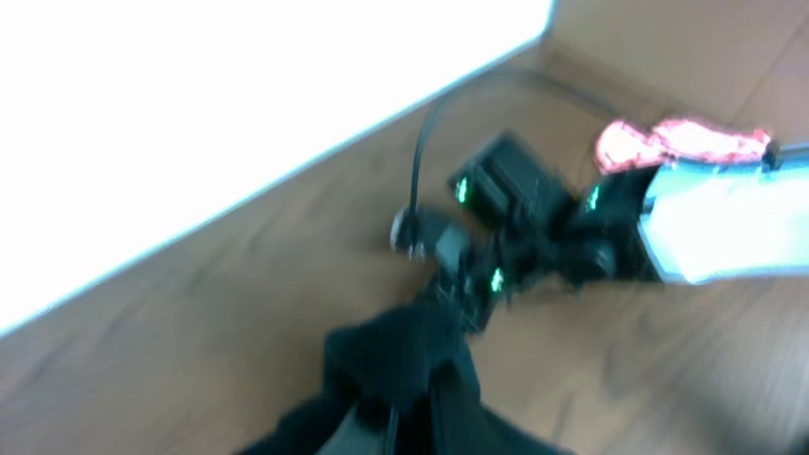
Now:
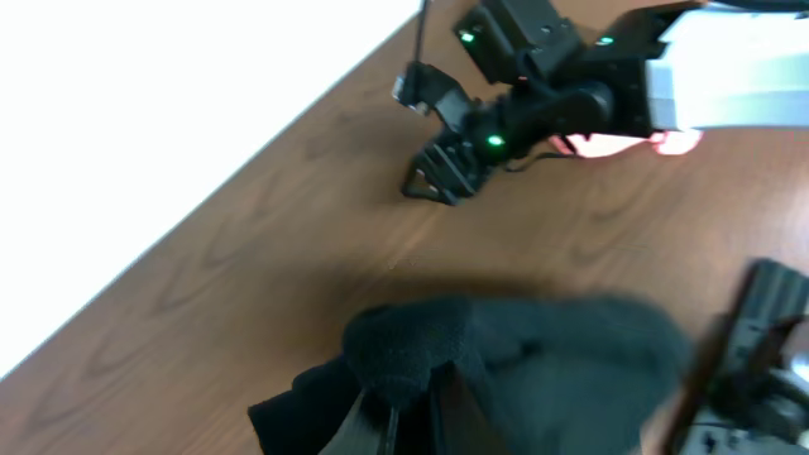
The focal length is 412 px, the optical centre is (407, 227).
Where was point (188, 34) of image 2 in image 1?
[294, 24]
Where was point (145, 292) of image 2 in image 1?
[181, 267]
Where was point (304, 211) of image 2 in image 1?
[358, 222]
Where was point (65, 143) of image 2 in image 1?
[152, 99]
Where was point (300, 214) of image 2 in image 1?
[354, 223]
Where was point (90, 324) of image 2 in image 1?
[117, 287]
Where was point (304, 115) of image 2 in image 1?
[374, 129]
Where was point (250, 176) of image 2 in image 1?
[311, 176]
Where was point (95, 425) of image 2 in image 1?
[96, 394]
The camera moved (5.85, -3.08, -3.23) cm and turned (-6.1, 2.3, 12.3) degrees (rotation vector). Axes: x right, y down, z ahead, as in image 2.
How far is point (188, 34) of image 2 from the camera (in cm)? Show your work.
In image 1: (294, 24)
Lens distortion: small
With the camera's turn undone = (294, 24) rotated by (6.1, -2.3, -12.3) degrees = (220, -3)
Disparity in y = -3 - 34 = -37 px
Pixels from centre = -3 - 227 = -230 px
Depth = (focal length · move down - pixels from centre · move ahead) / disparity = (412 · (-3.08) - (-230) · (-3.23)) / (-37) = (-1268.96 - 742.9) / (-37) = -2011.86 / (-37) = 54.4 cm
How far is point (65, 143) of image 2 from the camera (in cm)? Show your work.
In image 1: (152, 99)
Lens distortion: small
With the camera's turn undone = (152, 99) rotated by (6.1, -2.3, -12.3) degrees = (92, 109)
Disparity in y = 109 - 143 = -34 px
Pixels from centre = 109 - 227 = -118 px
Depth = (focal length · move down - pixels from centre · move ahead) / disparity = (412 · (-3.08) - (-118) · (-3.23)) / (-34) = (-1268.96 - 381.14) / (-34) = -1650.1 / (-34) = 48.5 cm
